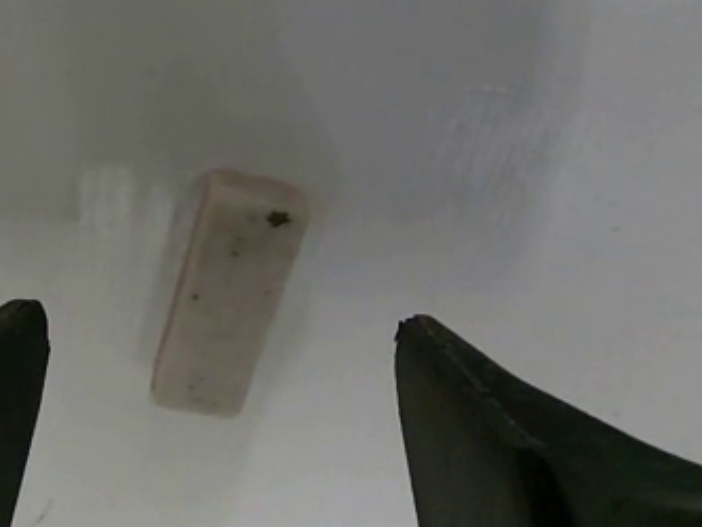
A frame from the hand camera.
Give the depth of the point at (614,350) relative to the camera. A rough figure will do. Spell it out.
Twenty-one centimetres.

Where along the depth axis is the point at (11,471), counting from the camera? A rough figure will do. Spell it out.
Thirteen centimetres.

How far from the camera would you say the point at (435,148) is? A rough figure will do. Spell it out.
Seventeen centimetres.

What distance is the point at (76,133) from the camera at? A rough figure will do. Spell it out.
Sixteen centimetres.

Farther one, the point at (597,237) or the point at (507,3)?
The point at (597,237).

